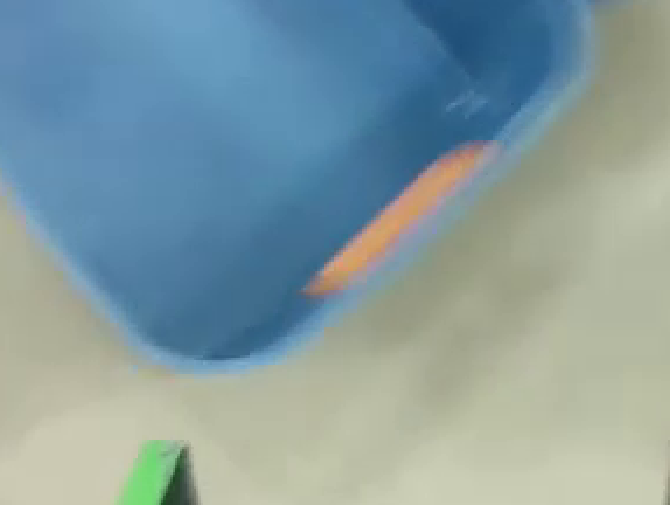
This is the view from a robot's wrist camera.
The image puts pixel [580, 171] at a depth of 415 mm.
The z-distance from the camera to pixel [626, 419] is 395 mm.
From the viewpoint of this photo, the basket at [229, 328] is 345 mm away.
Along the camera's viewing axis, pixel [285, 265] is 359 mm out.
Looking through the camera, pixel [573, 244] is about 406 mm away.
From where the picture was taken, pixel [381, 393] is about 363 mm away.
The z-distance from the camera to pixel [8, 104] is 337 mm.
Pixel [540, 485] appears at a camera distance of 376 mm.
